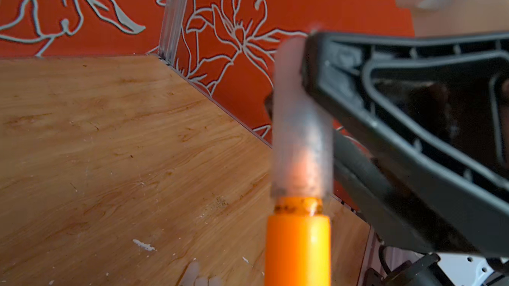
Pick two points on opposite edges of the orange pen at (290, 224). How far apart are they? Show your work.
Physical size ≈ 1.3 cm
Opposite edges: (267, 224), (329, 225)
Size in the image = √((329 - 267)² + (225 - 224)²) = 62 px
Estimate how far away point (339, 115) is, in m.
0.06
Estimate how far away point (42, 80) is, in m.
0.44
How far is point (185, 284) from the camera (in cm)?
31.6
